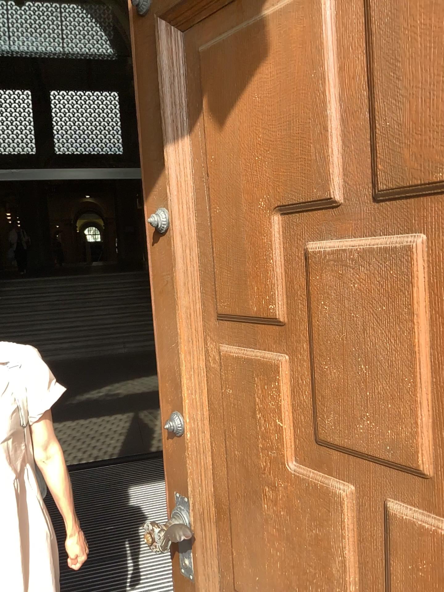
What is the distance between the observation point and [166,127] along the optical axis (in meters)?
1.15

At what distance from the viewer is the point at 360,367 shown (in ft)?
2.72

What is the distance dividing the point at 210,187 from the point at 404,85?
0.47m

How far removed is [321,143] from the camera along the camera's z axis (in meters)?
0.84

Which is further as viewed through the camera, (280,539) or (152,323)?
(152,323)

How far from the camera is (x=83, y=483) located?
3.60 meters

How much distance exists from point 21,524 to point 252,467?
70 centimetres

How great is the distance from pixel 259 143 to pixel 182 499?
0.88 meters

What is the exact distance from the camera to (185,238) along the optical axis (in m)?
1.16

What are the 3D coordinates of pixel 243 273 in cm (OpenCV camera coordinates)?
(5, -3, 103)

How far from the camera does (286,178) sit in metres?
0.91

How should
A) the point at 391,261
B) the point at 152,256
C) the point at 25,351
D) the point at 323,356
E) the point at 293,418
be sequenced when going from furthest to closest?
the point at 25,351 > the point at 152,256 > the point at 293,418 > the point at 323,356 > the point at 391,261

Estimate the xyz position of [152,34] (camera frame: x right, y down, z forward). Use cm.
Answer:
(-16, -60, 117)

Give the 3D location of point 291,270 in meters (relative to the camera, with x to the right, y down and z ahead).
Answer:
(0.13, -0.04, 0.94)

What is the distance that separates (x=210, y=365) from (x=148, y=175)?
51cm

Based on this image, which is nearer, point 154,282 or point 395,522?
point 395,522

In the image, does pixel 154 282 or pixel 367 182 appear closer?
pixel 367 182

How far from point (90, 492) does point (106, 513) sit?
1.11 ft

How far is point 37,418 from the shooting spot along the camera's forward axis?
141cm

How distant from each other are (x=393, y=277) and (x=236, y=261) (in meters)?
0.36

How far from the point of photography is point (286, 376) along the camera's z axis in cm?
98

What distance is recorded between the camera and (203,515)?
1.23 m

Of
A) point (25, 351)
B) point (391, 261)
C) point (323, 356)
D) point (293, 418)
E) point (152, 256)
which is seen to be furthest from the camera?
point (25, 351)
